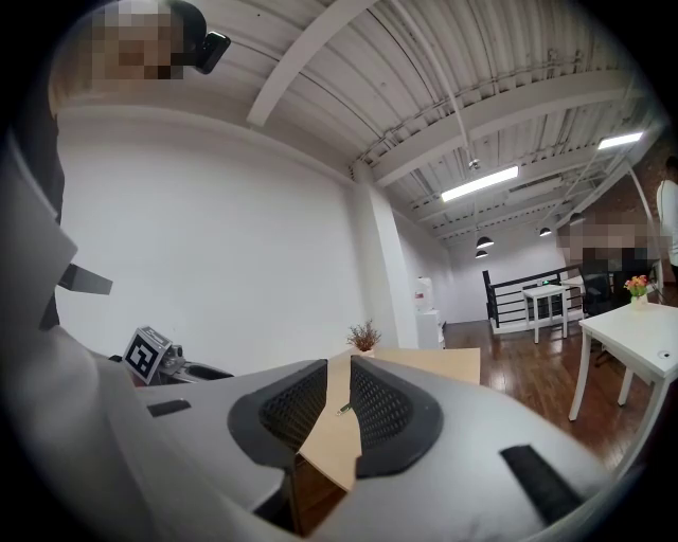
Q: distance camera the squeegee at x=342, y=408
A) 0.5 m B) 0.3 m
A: A) 0.5 m
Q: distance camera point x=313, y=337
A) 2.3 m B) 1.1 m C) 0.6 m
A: B) 1.1 m
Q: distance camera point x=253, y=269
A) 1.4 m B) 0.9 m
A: B) 0.9 m
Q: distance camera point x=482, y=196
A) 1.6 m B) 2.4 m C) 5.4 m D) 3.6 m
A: B) 2.4 m
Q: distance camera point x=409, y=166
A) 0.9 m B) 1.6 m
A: B) 1.6 m
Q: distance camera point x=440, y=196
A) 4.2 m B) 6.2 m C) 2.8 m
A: C) 2.8 m
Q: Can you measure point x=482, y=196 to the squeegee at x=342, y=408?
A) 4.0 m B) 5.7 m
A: A) 4.0 m
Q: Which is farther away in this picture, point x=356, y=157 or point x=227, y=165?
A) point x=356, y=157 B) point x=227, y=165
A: A) point x=356, y=157
